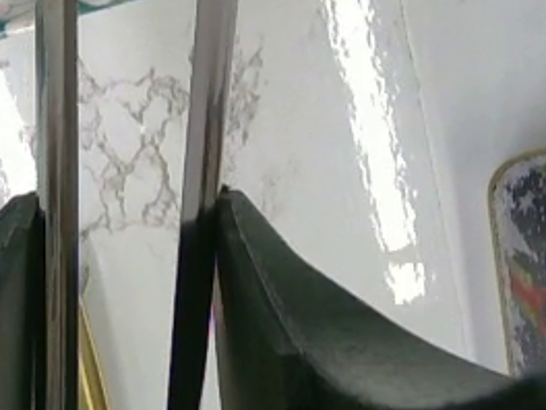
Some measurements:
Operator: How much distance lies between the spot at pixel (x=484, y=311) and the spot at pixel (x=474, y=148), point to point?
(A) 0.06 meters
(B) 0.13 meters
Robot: (A) 0.06 meters
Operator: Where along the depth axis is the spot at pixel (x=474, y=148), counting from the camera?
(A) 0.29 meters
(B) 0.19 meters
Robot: (A) 0.29 meters
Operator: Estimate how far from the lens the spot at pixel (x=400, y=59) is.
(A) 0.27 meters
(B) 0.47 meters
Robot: (A) 0.27 meters
